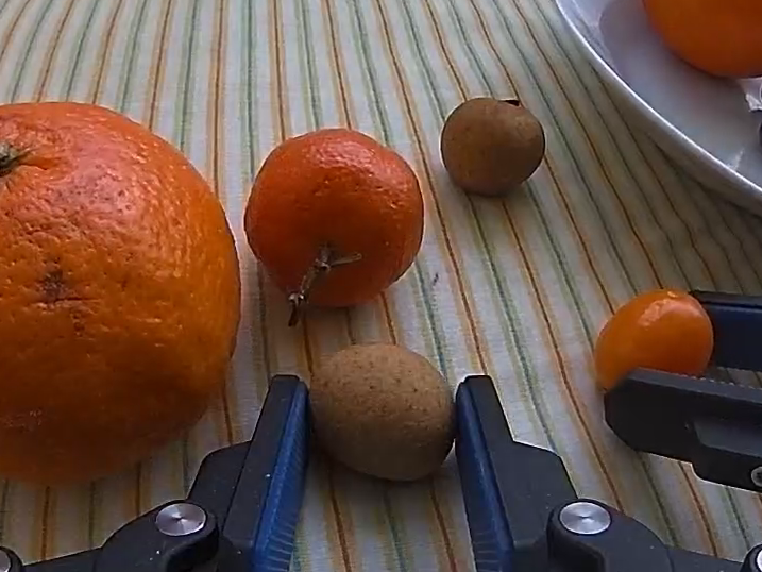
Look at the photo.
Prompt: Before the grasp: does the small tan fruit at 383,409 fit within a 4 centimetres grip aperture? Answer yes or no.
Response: yes

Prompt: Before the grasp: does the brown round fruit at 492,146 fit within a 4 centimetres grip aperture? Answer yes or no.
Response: yes

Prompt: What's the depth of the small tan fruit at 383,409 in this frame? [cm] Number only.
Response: 10.8

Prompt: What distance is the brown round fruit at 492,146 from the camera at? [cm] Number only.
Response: 16.0

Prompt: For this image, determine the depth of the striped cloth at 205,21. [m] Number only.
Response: 0.204

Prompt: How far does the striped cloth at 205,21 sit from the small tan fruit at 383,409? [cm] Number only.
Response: 15.0

